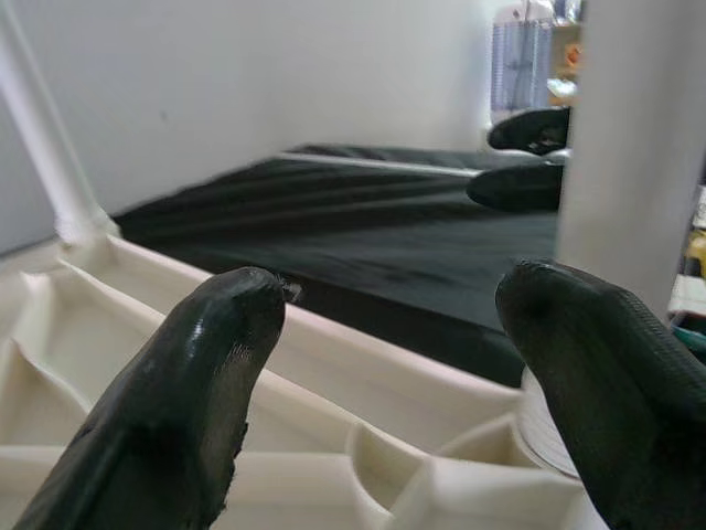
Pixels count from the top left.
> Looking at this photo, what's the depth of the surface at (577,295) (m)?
0.077 metres
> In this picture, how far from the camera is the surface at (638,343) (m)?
0.064 metres
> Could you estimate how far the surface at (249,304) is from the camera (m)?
0.082 metres
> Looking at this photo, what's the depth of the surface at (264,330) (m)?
0.088 metres
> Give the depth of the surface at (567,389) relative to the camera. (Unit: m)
0.077 metres
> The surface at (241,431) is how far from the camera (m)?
0.079 metres
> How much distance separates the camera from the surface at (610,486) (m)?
0.068 metres
